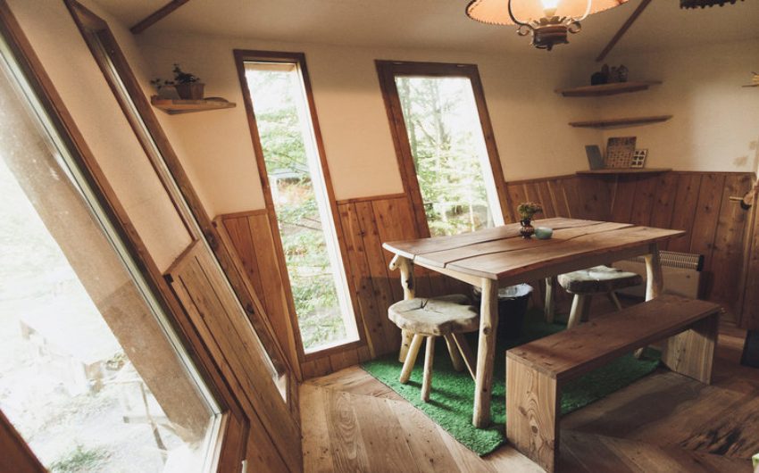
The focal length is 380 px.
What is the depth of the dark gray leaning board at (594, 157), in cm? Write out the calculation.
Opposite edges: (591, 144), (597, 170)
True size ≈ 27.3 cm
Size in the image = √((597 - 591)² + (170 - 144)²) = 27 px
Depth = focal length · true size / size in the image = 380 · 27.3 / 27 = 384.2 cm
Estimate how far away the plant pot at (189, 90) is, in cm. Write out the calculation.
Opposite edges: (176, 91), (204, 88)
True size ≈ 16.2 cm
Size in the image = √((204 - 176)² + (91 - 88)²) = 28 px
Depth = focal length · true size / size in the image = 380 · 16.2 / 28 = 219.9 cm
